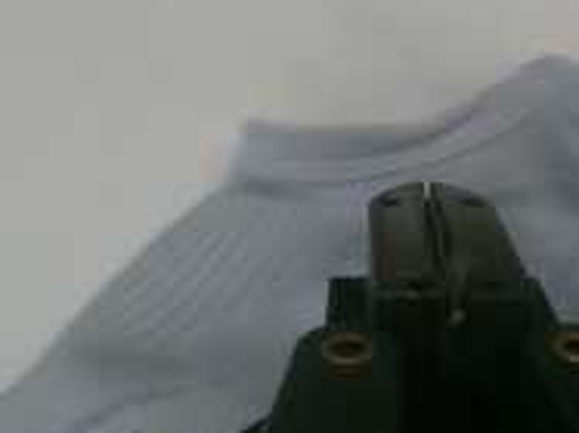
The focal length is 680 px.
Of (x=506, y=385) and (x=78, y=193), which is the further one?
(x=78, y=193)

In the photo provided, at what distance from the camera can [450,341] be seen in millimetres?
78

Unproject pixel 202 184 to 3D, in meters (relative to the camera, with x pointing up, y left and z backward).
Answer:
(0.010, 0.025, -0.207)

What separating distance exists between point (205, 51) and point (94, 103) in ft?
0.13

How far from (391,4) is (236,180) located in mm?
83

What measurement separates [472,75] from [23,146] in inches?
5.70

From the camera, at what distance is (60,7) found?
0.808 ft

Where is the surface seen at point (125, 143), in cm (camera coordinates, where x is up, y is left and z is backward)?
(2.3, 5.1, -21.8)

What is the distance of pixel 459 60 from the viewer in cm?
21.3

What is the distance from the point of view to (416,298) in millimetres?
79

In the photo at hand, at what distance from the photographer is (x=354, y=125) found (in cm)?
20.7

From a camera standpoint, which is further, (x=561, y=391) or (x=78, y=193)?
(x=78, y=193)

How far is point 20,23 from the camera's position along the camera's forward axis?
246 millimetres

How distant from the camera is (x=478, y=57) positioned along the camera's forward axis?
212 millimetres

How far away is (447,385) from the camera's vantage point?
0.258 feet

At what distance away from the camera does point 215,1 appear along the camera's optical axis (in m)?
0.24

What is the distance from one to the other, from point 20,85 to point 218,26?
2.71 inches

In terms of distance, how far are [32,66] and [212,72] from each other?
63 mm

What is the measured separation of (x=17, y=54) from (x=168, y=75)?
56 mm

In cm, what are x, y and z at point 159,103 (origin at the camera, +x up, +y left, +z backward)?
(3.7, 4.1, -22.2)

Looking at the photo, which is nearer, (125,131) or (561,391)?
(561,391)
